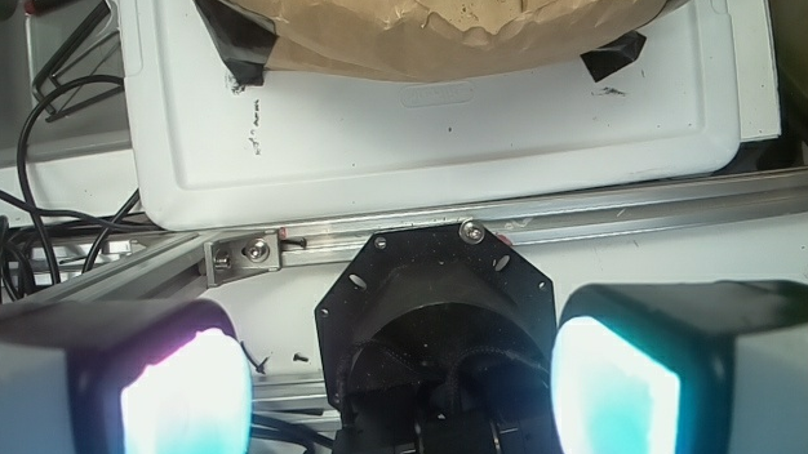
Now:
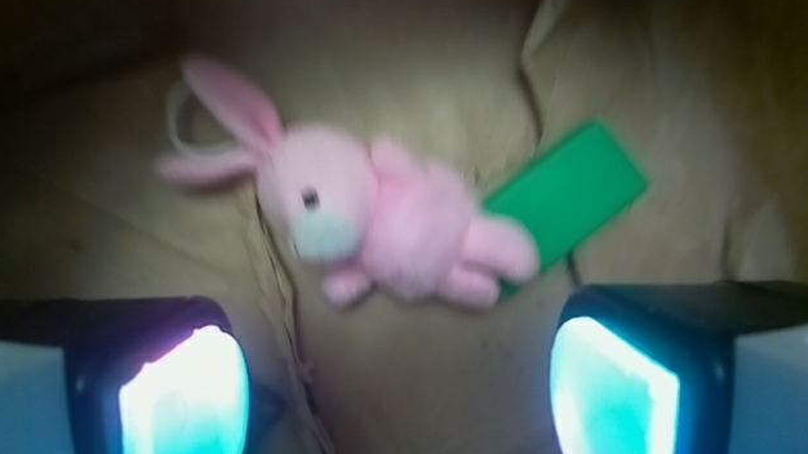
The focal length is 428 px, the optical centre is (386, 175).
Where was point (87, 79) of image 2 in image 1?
out of view
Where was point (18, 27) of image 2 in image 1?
out of view
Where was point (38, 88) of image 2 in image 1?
out of view
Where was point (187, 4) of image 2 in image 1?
out of view
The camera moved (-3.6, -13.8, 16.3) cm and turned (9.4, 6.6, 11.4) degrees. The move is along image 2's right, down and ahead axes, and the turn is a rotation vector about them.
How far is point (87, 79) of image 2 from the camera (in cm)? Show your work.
Match in image 1: out of view, so can't triangulate
Estimated depth ≈ 13.6 cm
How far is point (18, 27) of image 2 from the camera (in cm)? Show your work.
Match in image 1: out of view, so can't triangulate
Estimated depth ≈ 11.4 cm
